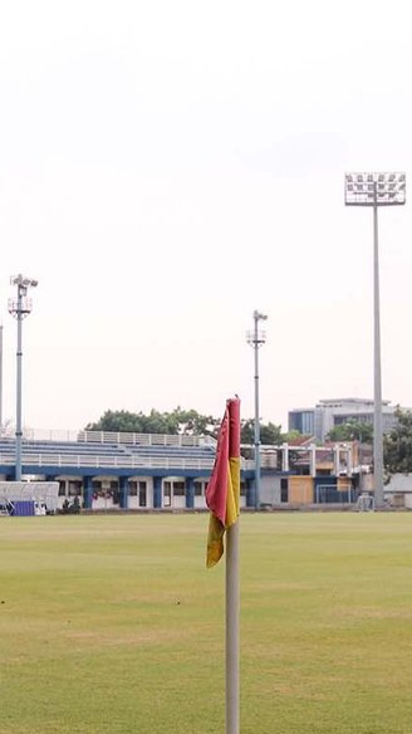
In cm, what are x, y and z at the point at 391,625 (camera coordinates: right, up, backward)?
(244, -340, -1746)

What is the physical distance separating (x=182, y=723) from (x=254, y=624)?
22.9 feet

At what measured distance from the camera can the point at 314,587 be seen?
77.6 ft

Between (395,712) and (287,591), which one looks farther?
(287,591)

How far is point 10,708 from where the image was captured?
11511mm

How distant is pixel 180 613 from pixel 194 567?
10.3 m

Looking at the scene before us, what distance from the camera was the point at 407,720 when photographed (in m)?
10.8

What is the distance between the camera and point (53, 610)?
19994 mm

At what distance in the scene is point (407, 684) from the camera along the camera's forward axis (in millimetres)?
12519

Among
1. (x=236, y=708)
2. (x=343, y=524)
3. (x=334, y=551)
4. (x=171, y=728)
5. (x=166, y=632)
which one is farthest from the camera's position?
(x=343, y=524)

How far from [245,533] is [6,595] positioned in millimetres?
30026

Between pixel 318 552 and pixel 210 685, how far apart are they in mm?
23658

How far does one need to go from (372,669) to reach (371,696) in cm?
168

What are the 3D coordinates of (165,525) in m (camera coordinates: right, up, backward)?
(-1.91, -7.44, -62.21)

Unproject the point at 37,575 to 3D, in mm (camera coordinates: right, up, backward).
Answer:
(-3467, -4274, -27396)

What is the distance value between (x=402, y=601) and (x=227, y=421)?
14110mm

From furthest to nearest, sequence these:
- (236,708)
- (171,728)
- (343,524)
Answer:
(343,524)
(171,728)
(236,708)

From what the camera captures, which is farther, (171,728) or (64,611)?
(64,611)

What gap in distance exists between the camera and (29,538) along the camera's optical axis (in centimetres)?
4655

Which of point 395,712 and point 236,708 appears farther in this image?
point 395,712

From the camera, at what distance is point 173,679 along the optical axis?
13.0m

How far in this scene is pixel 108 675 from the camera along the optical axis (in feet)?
43.4

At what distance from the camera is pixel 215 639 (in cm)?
1606
